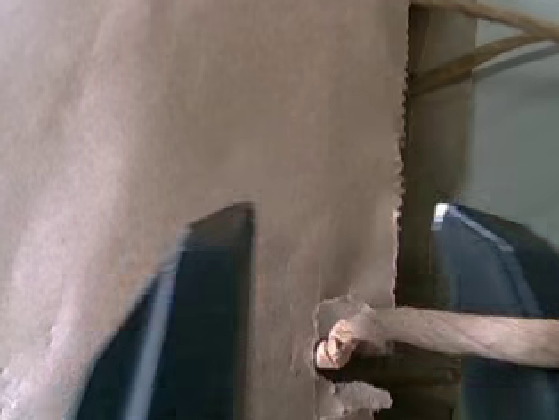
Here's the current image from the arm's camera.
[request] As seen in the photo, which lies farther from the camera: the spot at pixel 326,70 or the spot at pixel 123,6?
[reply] the spot at pixel 123,6
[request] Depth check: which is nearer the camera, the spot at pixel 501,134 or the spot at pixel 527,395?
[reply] the spot at pixel 527,395
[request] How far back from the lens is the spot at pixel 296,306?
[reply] approx. 0.114 metres
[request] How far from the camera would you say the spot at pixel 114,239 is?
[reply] approx. 0.133 metres
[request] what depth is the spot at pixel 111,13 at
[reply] approx. 0.157 metres
